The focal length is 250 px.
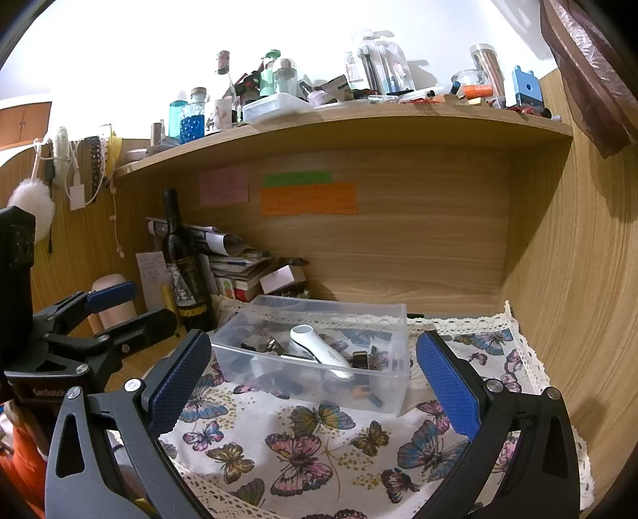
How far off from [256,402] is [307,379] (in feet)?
0.270

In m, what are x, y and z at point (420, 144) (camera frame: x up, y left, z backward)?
(0.210, -0.190, -0.365)

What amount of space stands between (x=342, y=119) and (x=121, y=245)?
1.620 feet

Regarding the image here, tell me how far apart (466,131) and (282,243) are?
420 mm

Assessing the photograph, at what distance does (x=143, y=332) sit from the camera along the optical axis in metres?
0.106

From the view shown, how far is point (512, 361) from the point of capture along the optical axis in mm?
272

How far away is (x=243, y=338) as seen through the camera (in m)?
0.419

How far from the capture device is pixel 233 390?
30.1 centimetres

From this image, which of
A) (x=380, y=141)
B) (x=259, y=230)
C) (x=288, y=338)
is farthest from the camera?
(x=259, y=230)

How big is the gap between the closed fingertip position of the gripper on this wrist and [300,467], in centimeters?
18.4

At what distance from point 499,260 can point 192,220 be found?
0.739 metres

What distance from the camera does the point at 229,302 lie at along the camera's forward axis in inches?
18.68

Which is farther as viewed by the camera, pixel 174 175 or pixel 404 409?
pixel 174 175

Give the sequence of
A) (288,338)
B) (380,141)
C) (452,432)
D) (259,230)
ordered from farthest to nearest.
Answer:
(259,230) → (288,338) → (380,141) → (452,432)

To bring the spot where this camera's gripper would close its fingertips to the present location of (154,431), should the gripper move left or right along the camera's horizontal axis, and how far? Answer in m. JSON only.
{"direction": "left", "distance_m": 0.051}

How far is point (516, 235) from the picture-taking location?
0.333 meters

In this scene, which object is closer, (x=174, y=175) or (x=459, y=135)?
(x=459, y=135)

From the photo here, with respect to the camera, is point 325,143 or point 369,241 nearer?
point 325,143

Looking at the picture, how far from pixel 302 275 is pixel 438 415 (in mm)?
380

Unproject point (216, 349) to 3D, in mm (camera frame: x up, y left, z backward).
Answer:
(-115, 130, -299)

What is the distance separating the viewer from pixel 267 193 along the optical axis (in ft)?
1.673

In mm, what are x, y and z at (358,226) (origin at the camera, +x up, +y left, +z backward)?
(73, -89, -474)

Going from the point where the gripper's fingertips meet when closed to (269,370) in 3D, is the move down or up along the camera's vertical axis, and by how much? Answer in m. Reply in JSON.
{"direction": "down", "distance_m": 0.095}

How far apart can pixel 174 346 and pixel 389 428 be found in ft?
1.335

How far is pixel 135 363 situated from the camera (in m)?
0.349

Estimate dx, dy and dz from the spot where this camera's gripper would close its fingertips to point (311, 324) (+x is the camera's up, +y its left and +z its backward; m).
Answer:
(-0.078, 0.003, -0.332)

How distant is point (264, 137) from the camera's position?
0.945ft
